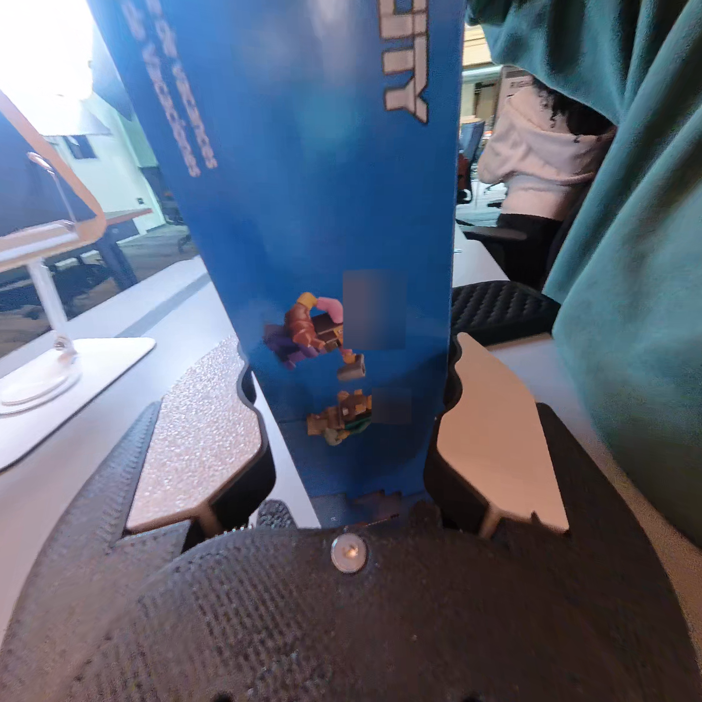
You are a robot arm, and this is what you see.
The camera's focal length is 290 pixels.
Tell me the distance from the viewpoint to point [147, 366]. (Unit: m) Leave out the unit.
0.38
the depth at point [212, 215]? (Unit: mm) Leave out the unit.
77
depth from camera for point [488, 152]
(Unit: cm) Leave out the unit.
108
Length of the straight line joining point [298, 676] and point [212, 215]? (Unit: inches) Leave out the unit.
4
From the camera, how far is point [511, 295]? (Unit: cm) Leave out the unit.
38
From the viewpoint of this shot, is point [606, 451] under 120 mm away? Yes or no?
No.
